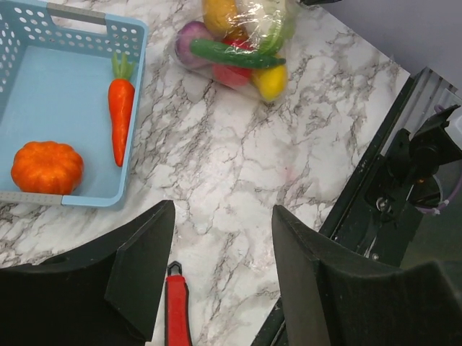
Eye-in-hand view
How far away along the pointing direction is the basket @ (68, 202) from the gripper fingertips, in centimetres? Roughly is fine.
10 cm or so.
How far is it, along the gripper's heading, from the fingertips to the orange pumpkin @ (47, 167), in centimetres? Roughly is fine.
Still 15 cm.
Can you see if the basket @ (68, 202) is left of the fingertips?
Yes.
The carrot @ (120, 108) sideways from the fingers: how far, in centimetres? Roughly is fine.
It comes to 16 cm left.
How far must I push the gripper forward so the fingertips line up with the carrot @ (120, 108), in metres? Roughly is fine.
I'd say 0.27 m.
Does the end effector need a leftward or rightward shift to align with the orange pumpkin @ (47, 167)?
Going by the photo, left.
